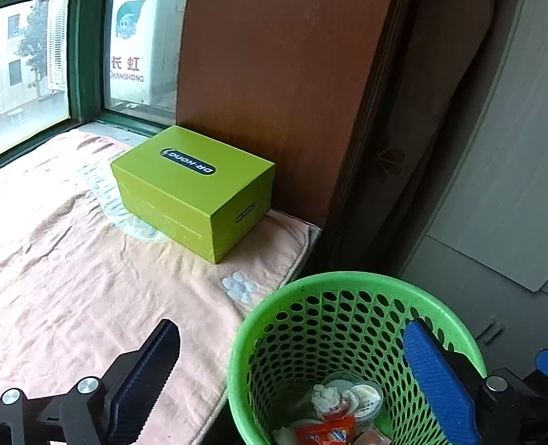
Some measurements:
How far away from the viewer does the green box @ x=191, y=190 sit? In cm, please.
36.6
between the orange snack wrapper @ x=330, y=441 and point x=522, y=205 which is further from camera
point x=522, y=205
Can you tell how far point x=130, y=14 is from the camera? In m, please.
0.773
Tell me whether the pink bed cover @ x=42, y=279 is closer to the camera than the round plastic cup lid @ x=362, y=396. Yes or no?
Yes.
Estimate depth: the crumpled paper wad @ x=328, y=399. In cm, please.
35.2
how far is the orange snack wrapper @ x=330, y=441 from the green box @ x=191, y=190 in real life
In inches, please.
14.7
